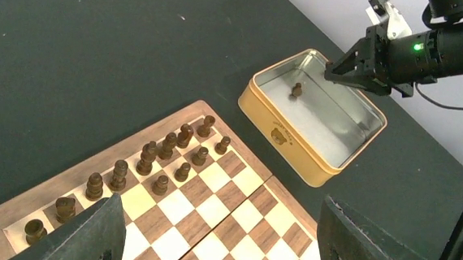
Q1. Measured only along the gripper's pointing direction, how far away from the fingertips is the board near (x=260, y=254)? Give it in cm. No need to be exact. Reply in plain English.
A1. The axial distance from the jaws to the board near (x=260, y=254) is 17 cm.

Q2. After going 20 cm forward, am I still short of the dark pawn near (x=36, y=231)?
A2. No

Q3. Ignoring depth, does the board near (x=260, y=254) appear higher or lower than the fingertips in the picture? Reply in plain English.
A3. The board near (x=260, y=254) is lower in the picture.

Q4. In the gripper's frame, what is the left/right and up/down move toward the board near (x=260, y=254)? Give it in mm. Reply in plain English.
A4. In the tool frame, pointing the fingers straight at the board near (x=260, y=254) calls for a shift of 40 mm right and 224 mm down.

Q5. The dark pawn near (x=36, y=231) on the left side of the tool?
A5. Yes

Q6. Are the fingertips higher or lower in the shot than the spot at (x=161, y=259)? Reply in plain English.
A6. The fingertips are higher in the shot.

